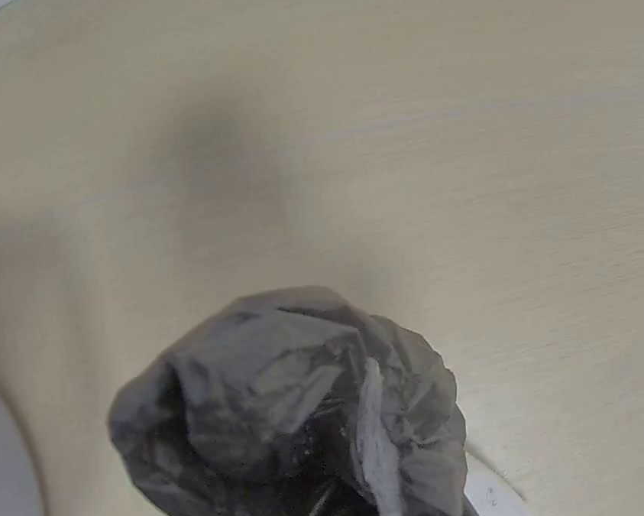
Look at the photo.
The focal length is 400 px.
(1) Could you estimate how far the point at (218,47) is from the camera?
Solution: 26.0 cm.
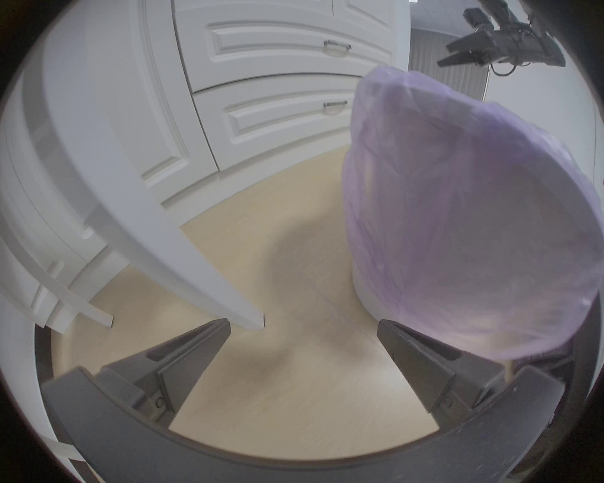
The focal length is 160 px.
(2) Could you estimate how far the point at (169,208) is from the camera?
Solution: 30.8 cm.
